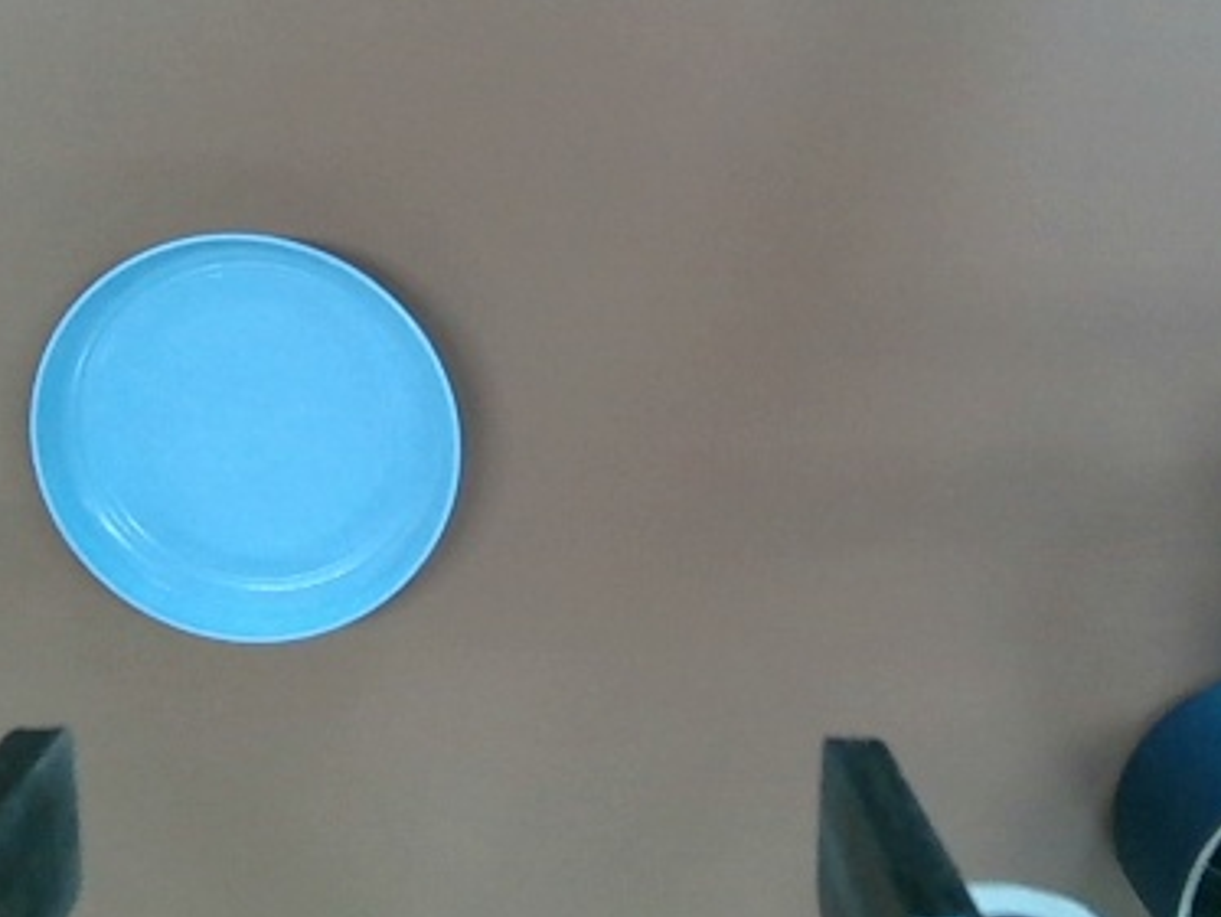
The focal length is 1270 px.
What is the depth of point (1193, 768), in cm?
60.1
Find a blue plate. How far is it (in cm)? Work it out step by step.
Pixel: (243, 419)
Opposite edges: (31, 438), (458, 438)
Span in pixels = 458 - 31 = 427 px
Physical span: about 19.8 cm
Distance from the camera = focal length * physical span / span in pixels = 1270 * 19.8 / 427 = 58.9 cm
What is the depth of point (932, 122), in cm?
57.4
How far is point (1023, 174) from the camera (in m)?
0.579
